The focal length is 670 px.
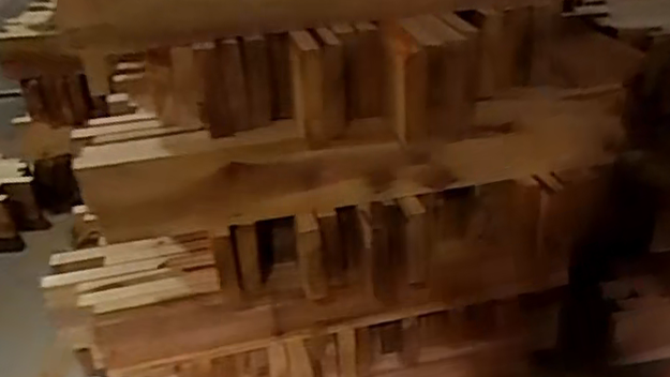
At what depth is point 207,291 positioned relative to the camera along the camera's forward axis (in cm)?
65.3

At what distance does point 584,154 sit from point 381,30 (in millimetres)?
238

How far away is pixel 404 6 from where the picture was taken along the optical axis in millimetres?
576

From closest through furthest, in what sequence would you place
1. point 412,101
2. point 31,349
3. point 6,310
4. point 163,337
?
point 412,101 < point 163,337 < point 31,349 < point 6,310

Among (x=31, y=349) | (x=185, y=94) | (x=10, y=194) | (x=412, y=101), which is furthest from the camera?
(x=10, y=194)

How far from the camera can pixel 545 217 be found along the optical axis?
0.65 m

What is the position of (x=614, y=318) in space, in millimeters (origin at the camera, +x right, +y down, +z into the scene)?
(362, 168, 869)

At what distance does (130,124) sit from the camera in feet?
1.99

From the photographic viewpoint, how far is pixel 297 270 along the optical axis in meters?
0.67

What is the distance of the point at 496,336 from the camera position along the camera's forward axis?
2.634 feet

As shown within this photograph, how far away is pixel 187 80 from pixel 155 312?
0.22m

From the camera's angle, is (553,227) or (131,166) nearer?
(131,166)

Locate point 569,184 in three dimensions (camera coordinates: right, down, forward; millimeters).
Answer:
(226, -4, 644)

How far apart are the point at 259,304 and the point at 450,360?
0.27 metres

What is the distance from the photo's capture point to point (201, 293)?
647mm

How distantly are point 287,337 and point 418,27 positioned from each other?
1.100 feet

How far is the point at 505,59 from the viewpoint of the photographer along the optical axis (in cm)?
60.5

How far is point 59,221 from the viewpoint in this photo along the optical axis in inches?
48.25

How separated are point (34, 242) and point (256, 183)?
0.74m

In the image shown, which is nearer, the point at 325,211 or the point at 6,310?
the point at 325,211

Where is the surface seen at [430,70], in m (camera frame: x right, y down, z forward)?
(0.073, -0.091, 0.511)

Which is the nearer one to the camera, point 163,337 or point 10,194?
point 163,337

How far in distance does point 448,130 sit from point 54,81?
2.737ft
